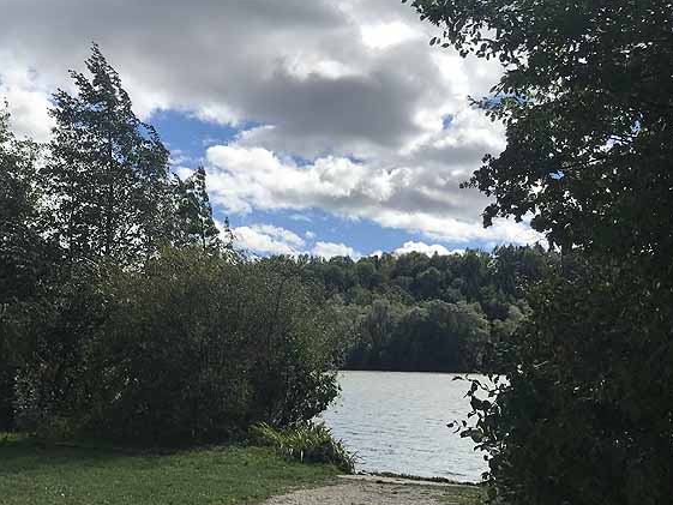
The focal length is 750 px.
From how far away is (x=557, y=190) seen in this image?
534cm

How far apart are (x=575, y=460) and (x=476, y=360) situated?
2310 millimetres

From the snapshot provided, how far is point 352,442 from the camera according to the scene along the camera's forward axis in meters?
25.3

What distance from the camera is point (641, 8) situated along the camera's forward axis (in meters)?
4.42

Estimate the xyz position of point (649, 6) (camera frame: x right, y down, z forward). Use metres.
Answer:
(1.82, -1.43, 4.44)

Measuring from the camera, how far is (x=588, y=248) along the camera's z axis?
4805 mm

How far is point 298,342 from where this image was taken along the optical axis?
2137 cm

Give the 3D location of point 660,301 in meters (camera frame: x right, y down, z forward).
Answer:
(1.76, 0.27, 4.12)

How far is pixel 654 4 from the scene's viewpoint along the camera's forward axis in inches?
176

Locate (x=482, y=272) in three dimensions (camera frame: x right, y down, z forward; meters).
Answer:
(1.71, 0.24, 8.84)

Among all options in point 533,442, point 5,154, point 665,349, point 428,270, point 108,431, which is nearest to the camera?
point 665,349

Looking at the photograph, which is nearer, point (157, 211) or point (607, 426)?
point (607, 426)

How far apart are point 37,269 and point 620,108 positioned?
22.9 metres

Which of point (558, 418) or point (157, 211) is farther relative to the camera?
point (157, 211)

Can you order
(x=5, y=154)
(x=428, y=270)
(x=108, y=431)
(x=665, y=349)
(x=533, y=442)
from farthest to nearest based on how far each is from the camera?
(x=428, y=270)
(x=5, y=154)
(x=108, y=431)
(x=533, y=442)
(x=665, y=349)

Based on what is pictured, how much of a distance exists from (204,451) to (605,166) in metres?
15.2

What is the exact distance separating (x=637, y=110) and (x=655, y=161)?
2.64 feet

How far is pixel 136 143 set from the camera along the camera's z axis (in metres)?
26.9

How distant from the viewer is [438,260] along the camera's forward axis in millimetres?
68660

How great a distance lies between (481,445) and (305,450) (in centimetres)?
1210

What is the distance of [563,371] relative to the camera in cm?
472

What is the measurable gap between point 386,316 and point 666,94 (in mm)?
61833

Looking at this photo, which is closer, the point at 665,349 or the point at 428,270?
the point at 665,349
